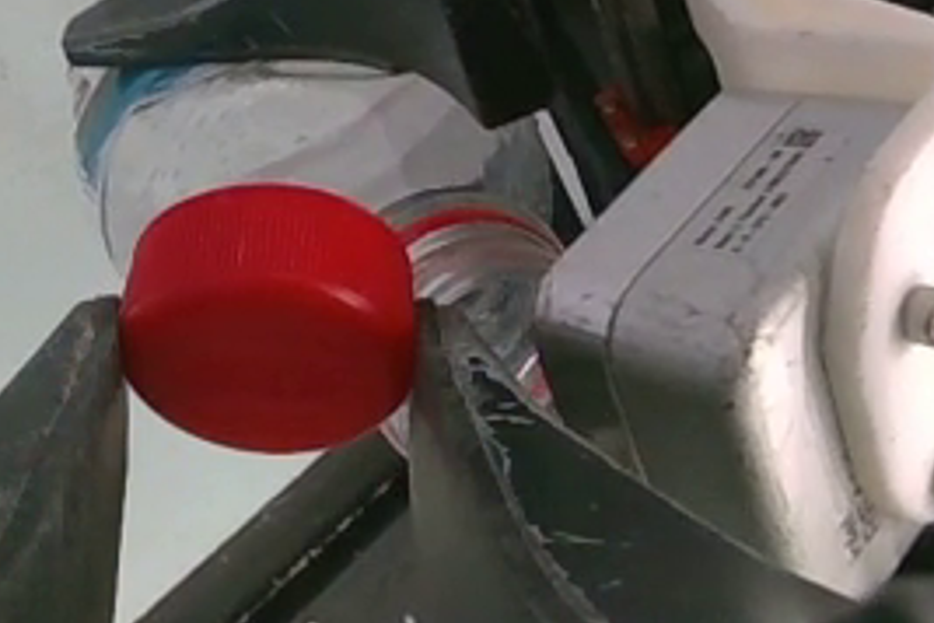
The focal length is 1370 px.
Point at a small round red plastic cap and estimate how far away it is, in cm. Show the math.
Location: (267, 292)
Edge pixels: (120, 320), (411, 320)
Apparent span = 411 - 120 = 291 px
Actual span ≈ 3.0 cm
Distance = focal length × actual span / apparent span = 1370 × 3.0 / 291 = 14.1 cm
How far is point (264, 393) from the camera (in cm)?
14.6
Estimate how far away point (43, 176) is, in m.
0.428
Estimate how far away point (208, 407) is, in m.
0.148
